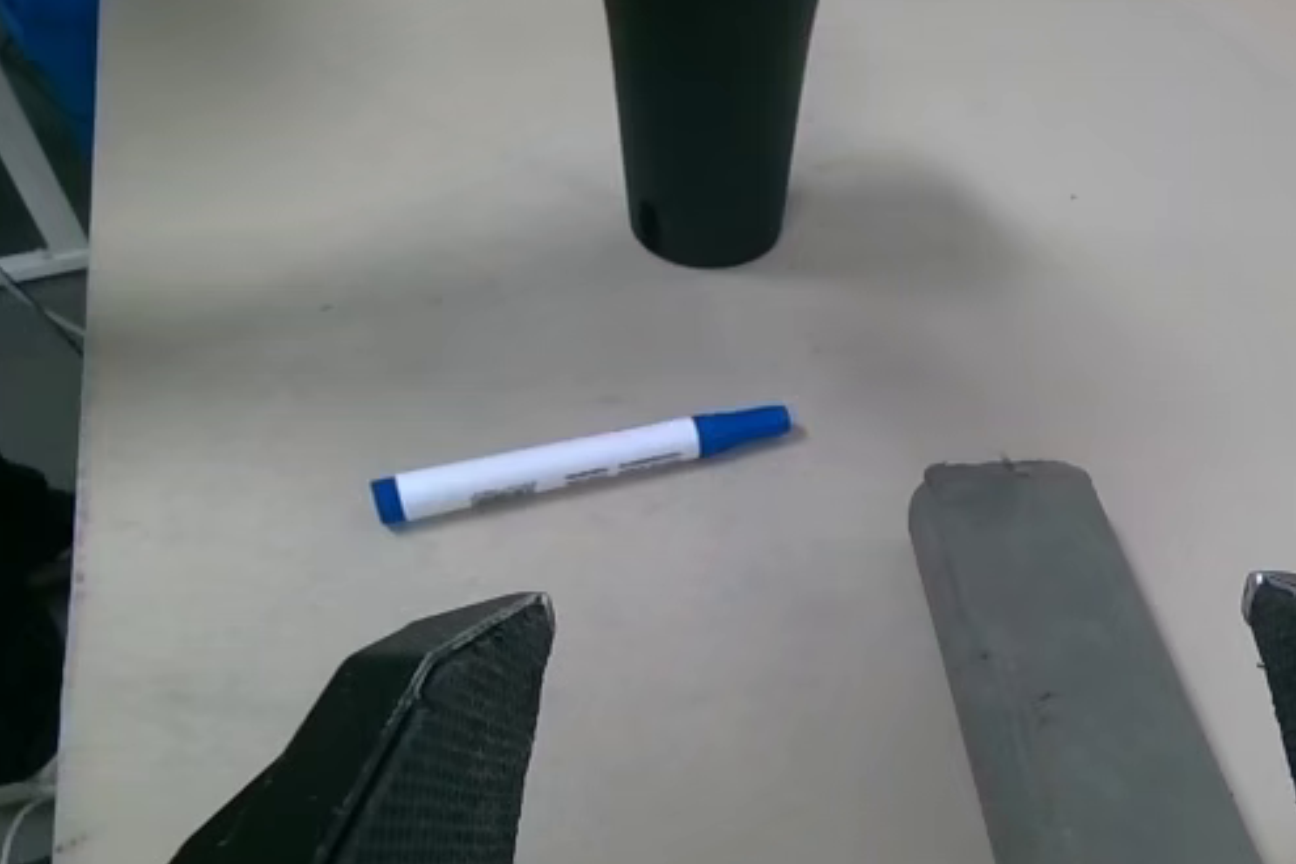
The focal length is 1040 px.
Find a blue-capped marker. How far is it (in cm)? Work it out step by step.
Location: (414, 496)
Edge pixels: (374, 504), (789, 416)
Span in the image = √((789 − 374)² + (504 − 416)²) = 424 px
Actual span ≈ 12.7 cm
Distance from the camera = focal length × actual span / span in the image = 1040 × 12.7 / 424 = 31.2 cm
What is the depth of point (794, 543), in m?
0.308
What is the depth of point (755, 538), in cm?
30.8
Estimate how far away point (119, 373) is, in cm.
34.5
